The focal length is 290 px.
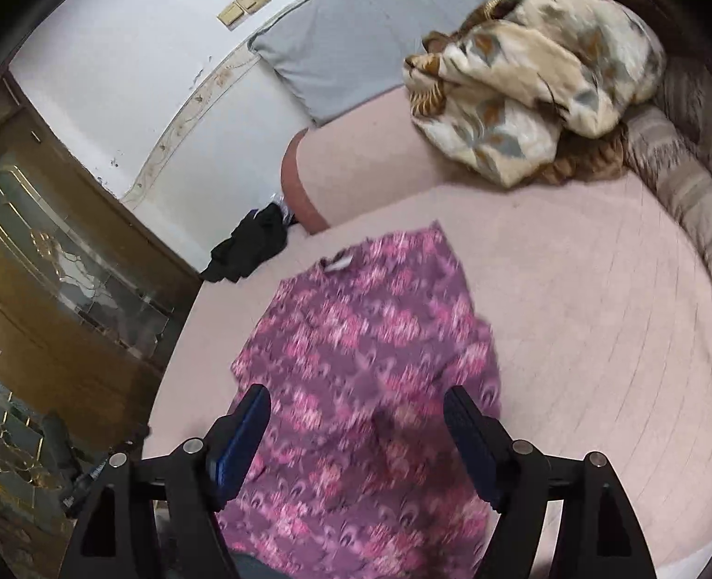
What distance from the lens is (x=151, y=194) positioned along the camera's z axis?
104.5 centimetres

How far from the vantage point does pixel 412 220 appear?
1.757 ft

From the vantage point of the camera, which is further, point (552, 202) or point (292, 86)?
point (292, 86)

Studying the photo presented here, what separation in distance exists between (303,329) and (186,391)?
0.427 m

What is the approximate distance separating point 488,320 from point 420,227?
24.9cm

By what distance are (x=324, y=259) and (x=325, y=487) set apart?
1.265 feet

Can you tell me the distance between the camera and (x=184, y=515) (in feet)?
0.137

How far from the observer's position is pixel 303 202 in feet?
2.295

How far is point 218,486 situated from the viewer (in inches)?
2.31

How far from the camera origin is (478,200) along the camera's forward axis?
0.454 metres

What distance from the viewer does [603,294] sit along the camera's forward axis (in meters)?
0.232

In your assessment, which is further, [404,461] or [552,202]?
[552,202]

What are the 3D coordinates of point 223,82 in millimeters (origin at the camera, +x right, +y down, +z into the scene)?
(-427, -682, 676)

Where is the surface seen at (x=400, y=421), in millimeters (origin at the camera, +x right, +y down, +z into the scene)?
(48, 139, 280)

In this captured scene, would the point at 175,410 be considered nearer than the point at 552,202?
No

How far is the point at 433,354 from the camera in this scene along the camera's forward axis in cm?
30.3

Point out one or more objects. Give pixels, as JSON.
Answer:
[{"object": "striped cushion", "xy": [688, 176]}, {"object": "wooden glass-door cabinet", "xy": [74, 279]}]

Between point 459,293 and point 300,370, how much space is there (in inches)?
9.34
